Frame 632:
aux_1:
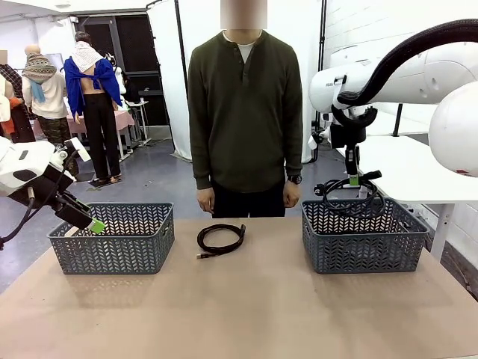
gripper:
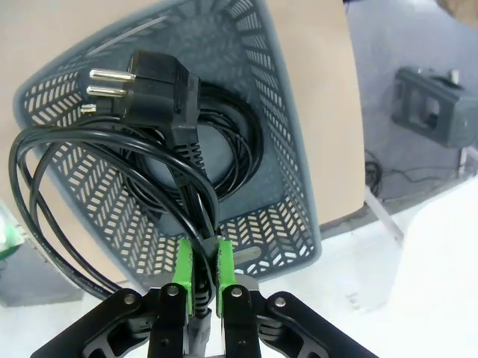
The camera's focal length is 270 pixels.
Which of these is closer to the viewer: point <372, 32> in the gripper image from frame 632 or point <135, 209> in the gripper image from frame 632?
point <135, 209> in the gripper image from frame 632

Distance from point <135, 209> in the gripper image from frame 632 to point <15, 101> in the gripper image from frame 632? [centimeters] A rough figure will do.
~21cm

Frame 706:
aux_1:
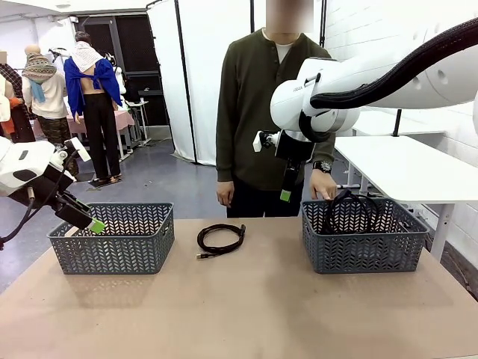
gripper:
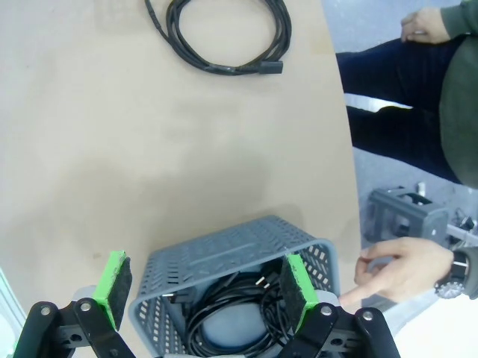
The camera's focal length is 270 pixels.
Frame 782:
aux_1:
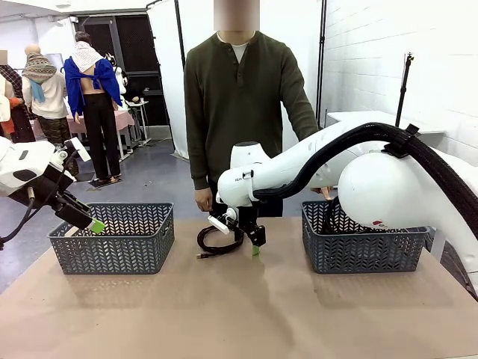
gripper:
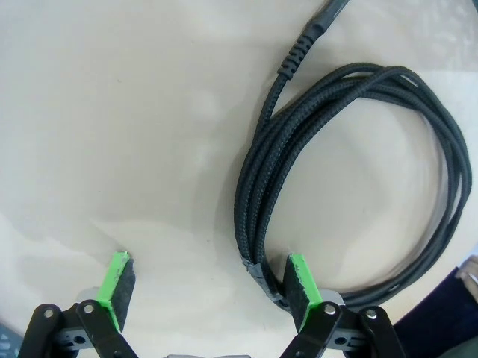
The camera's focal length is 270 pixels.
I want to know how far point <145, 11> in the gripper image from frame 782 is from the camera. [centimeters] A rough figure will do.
~9cm

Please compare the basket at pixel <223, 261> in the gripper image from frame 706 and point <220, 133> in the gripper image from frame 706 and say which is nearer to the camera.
the basket at pixel <223, 261> in the gripper image from frame 706

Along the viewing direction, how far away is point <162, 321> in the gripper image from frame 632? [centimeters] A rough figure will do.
~8cm

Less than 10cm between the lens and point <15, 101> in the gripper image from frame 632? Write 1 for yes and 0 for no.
0

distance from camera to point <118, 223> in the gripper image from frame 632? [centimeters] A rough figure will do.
~30cm

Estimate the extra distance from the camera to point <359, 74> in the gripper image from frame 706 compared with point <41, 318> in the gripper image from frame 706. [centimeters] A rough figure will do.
~62cm

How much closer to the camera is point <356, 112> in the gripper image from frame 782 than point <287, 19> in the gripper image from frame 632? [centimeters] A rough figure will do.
15cm

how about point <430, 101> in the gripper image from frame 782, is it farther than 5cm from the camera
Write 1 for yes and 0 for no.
1

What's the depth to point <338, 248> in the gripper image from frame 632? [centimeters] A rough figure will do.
~154cm

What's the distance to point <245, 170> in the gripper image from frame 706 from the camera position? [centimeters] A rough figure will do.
~36cm

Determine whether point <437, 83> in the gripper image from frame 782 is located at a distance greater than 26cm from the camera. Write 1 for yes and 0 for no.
0

